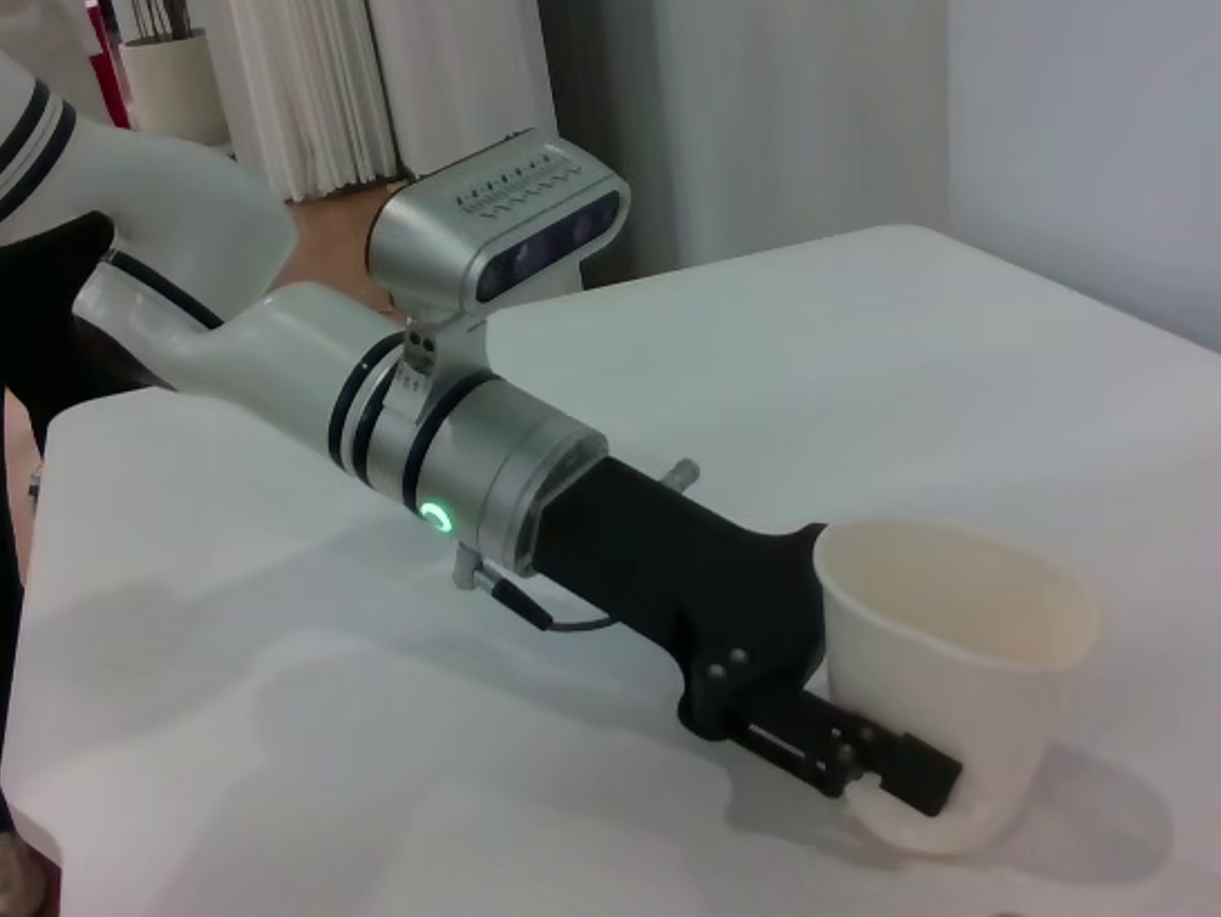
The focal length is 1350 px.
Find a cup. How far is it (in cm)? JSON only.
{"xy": [956, 683], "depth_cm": 39.6}
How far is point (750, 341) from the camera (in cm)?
83.2
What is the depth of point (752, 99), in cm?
138.0
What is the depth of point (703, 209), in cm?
158.6
